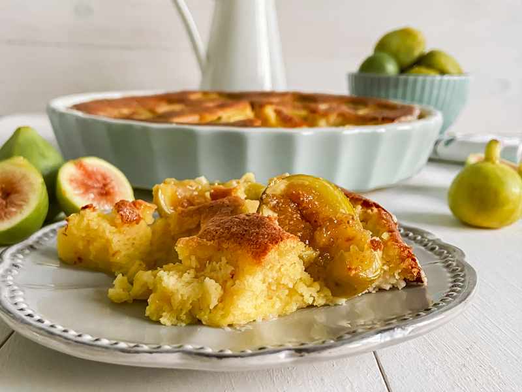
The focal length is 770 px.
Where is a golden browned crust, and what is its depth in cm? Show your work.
Pixel: (254, 109)
Edges: (72, 106), (419, 112)
Span in pixels = √((419 - 72)² + (112 - 106)²) = 347 px
Actual span ≈ 25.9 cm
Distance = focal length · actual span / span in pixels = 770 · 25.9 / 347 = 57.5 cm
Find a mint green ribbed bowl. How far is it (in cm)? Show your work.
Pixel: (417, 91)
Edges: (348, 80), (466, 98)
Span in pixels = √((466 - 348)² + (98 - 80)²) = 119 px
Actual span ≈ 10.3 cm
Distance = focal length · actual span / span in pixels = 770 · 10.3 / 119 = 66.6 cm
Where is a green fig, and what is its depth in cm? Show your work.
Pixel: (91, 185)
Edges: (56, 185), (130, 185)
Span in pixels = 130 - 56 = 74 px
Actual span ≈ 4.2 cm
Distance = focal length · actual span / span in pixels = 770 · 4.2 / 74 = 43.7 cm
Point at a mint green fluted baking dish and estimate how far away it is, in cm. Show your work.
Pixel: (246, 146)
Edges: (57, 136), (425, 156)
Span in pixels = √((425 - 57)² + (156 - 136)²) = 369 px
Actual span ≈ 22.8 cm
Distance = focal length · actual span / span in pixels = 770 · 22.8 / 369 = 47.6 cm
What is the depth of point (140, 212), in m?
0.360
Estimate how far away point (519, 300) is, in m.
0.359
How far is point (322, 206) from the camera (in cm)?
34.1
